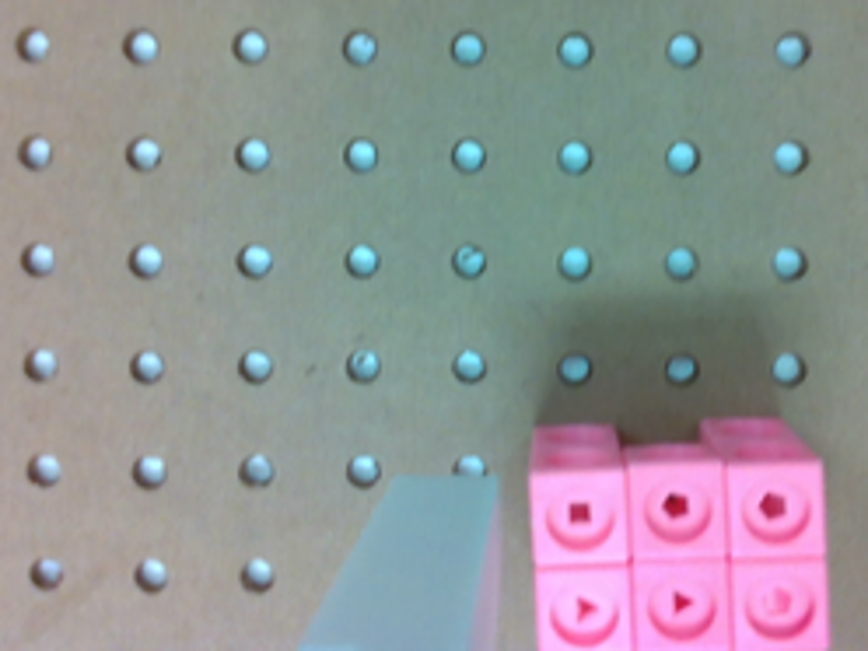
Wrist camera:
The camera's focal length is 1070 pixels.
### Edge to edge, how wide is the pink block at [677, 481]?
Roughly 19 millimetres.

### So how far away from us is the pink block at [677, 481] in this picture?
Roughly 214 millimetres.

